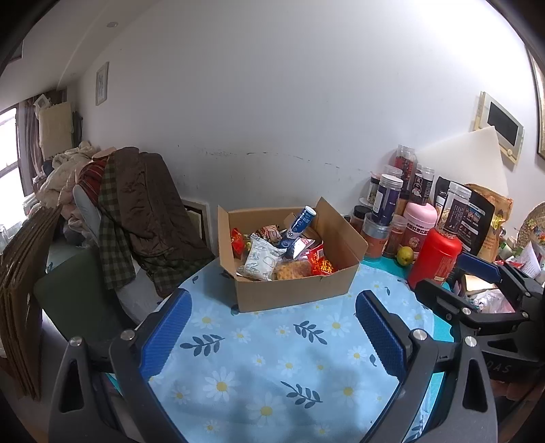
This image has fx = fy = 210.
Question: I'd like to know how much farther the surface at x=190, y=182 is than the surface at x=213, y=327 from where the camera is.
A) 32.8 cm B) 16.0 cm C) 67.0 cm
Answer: C

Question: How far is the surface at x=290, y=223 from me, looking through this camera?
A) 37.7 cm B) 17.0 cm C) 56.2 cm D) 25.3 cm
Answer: C

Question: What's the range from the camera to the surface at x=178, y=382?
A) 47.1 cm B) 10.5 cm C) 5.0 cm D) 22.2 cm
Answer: D

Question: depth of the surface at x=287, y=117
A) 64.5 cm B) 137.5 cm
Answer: A

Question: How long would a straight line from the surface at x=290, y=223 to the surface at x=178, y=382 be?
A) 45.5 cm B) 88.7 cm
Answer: A

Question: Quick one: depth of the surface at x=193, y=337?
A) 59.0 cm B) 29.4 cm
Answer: B

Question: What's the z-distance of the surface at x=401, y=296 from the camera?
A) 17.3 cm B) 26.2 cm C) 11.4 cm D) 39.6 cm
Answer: D

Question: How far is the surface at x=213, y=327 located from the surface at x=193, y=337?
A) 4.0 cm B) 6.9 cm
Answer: A

